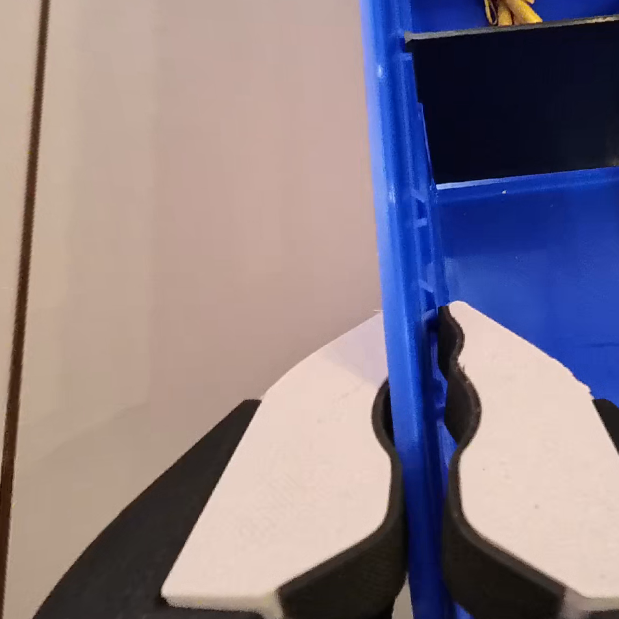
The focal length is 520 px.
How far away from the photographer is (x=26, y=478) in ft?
0.742

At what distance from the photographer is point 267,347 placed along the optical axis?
214 mm

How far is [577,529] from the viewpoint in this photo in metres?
0.062

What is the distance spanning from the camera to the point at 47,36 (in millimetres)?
285

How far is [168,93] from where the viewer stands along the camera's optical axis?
25.8 centimetres

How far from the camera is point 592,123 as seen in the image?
16.3cm

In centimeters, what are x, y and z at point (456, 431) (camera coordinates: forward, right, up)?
(9.6, 2.9, -2.4)

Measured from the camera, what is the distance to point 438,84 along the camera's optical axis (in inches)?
5.90

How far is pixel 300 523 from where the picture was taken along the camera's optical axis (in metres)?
0.071

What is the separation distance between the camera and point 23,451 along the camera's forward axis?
0.753ft

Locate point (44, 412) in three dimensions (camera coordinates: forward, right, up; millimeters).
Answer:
(232, -97, -43)
